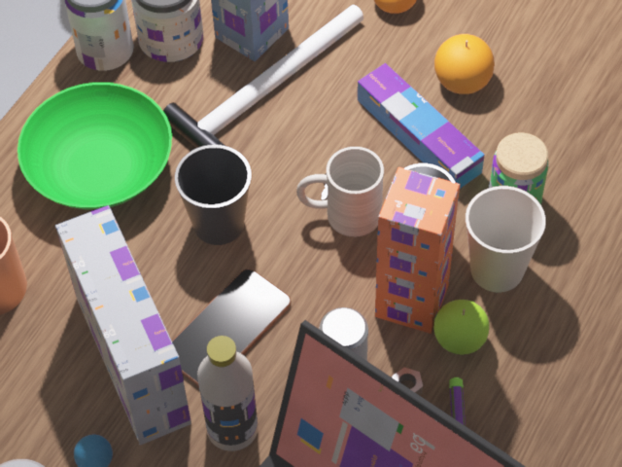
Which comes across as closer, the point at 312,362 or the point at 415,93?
the point at 312,362

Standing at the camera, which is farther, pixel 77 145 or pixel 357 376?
pixel 77 145

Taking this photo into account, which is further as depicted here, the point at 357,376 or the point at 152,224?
the point at 152,224

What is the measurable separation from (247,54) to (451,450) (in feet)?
2.353

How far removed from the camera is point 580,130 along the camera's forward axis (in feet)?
6.395

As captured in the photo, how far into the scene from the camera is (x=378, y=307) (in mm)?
1785

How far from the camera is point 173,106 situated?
1.948 meters

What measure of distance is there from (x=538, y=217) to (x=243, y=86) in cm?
46.1

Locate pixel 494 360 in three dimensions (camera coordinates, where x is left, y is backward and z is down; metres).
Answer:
(-0.214, -1.772, 0.148)

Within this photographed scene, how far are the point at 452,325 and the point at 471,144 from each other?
0.268 metres

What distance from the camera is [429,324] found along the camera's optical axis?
177.5cm

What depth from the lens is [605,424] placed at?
1.725m

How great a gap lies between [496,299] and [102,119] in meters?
0.556

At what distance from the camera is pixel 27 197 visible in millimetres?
1907

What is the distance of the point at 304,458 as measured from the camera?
5.457ft

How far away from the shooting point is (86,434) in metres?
1.730

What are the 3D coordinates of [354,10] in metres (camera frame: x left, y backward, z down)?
(-0.058, -2.032, -0.298)
